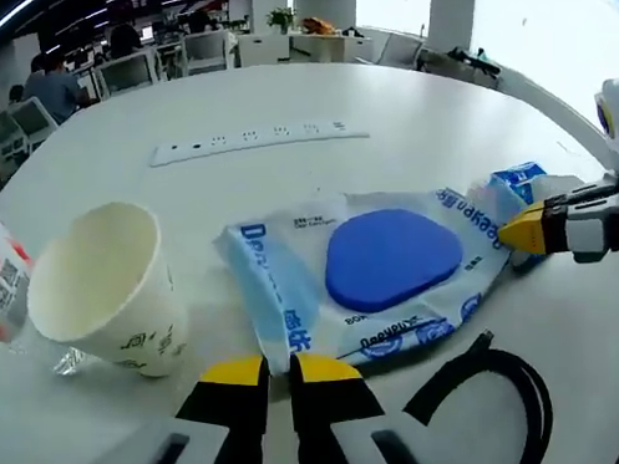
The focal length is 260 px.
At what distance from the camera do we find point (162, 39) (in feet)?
7.370

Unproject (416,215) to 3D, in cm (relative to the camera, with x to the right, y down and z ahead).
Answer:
(9.0, -1.3, 20.7)

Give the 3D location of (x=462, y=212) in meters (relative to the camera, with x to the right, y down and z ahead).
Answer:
(0.140, -0.018, 0.211)

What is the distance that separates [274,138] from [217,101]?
23.5 centimetres

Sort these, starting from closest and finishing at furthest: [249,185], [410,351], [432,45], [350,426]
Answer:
[350,426], [410,351], [249,185], [432,45]

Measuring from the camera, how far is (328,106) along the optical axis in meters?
0.432

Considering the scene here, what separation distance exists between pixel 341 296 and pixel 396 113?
1.330 ft

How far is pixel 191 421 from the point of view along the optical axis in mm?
55

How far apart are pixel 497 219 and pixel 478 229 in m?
0.022

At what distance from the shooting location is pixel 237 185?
0.834ft

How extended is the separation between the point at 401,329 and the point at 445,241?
86mm

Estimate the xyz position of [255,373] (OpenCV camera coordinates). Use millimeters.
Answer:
(-19, 51, 84)

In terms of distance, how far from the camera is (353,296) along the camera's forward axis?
152mm

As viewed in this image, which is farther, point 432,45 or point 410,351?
point 432,45

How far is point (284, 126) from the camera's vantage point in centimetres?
35.9

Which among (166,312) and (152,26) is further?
(152,26)

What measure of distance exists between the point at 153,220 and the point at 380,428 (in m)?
0.113

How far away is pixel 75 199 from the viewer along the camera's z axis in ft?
0.782

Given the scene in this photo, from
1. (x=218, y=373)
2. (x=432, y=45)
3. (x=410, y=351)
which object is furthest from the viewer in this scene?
(x=432, y=45)

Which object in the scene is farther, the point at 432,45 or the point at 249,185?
the point at 432,45

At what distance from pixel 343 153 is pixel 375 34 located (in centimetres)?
412.2

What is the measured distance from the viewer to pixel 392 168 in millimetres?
290

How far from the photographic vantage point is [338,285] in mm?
158
